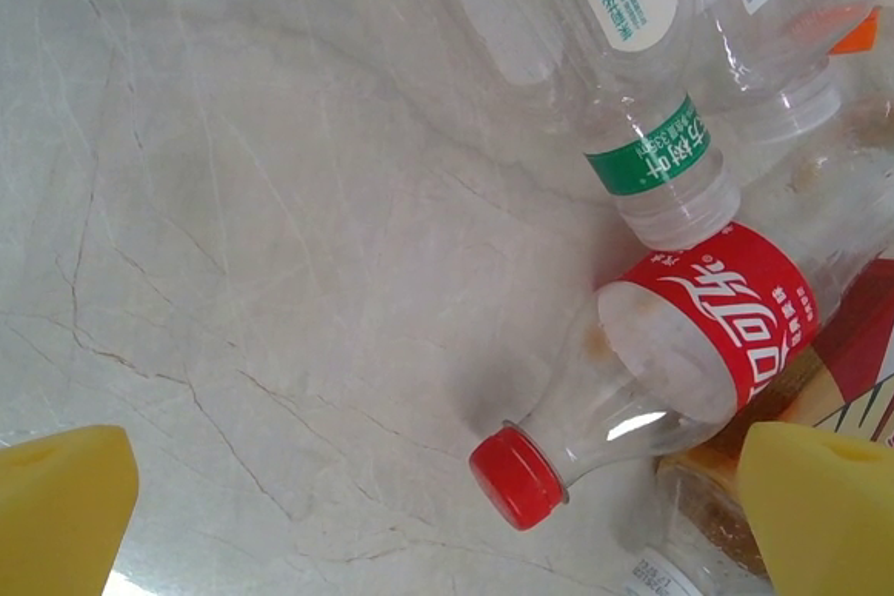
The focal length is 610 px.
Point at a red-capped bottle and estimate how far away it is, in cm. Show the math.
Pixel: (671, 350)
Edges: (670, 252), (766, 383)
Apparent size = √((766 - 670)² + (383 - 252)²) = 162 px
Physical size ≈ 5.3 cm
Distance from the camera = focal length × physical size / apparent size = 610 × 5.3 / 162 = 20.0 cm
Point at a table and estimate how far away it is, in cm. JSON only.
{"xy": [180, 165], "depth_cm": 18.4}
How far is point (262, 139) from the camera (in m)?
0.193
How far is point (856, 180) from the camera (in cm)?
30.1
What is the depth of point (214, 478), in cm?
19.3
